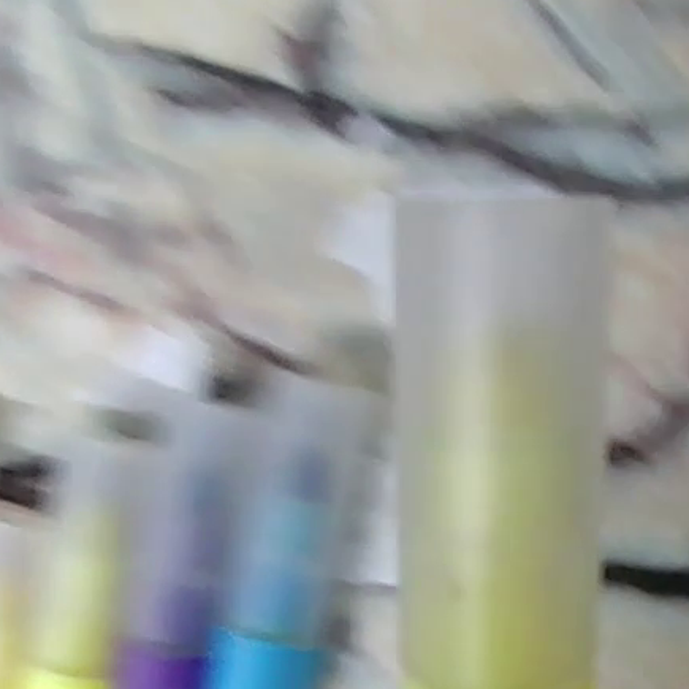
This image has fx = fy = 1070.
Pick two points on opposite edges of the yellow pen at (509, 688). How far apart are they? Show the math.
Physical span: about 1.4 cm
Edges: (406, 688), (591, 688)
Span in pixels = 591 - 406 = 185 px
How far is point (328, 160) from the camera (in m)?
0.151
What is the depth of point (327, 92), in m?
0.152
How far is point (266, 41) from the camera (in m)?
0.154
